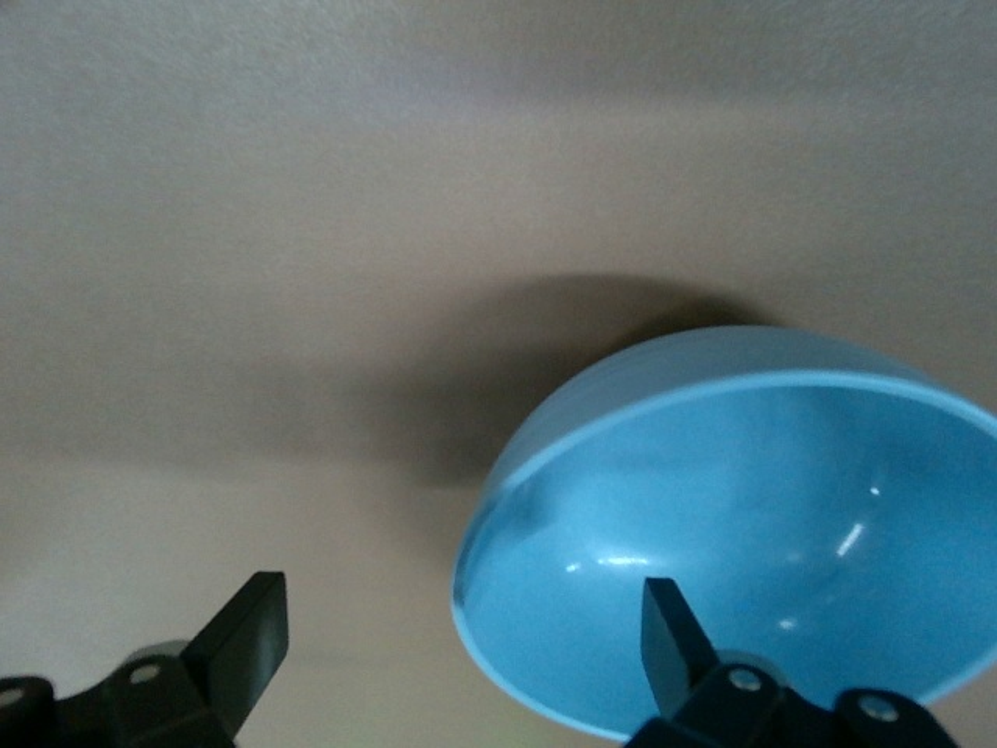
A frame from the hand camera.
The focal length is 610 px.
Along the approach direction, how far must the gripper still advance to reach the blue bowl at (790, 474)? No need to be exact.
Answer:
2 cm.
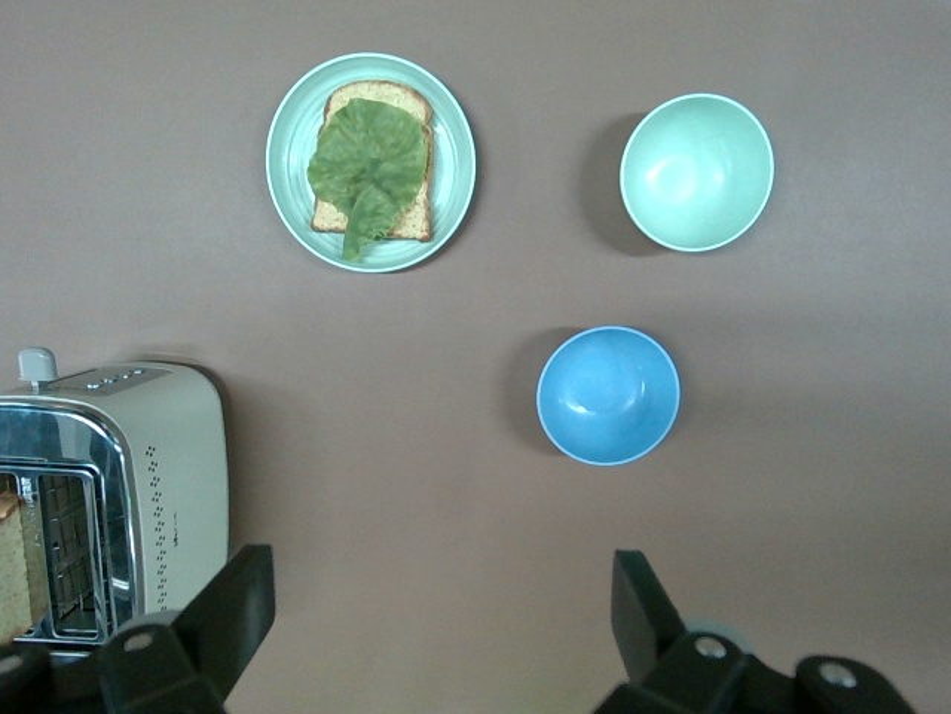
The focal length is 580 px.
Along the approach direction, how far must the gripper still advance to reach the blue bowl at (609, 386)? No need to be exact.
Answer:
42 cm.
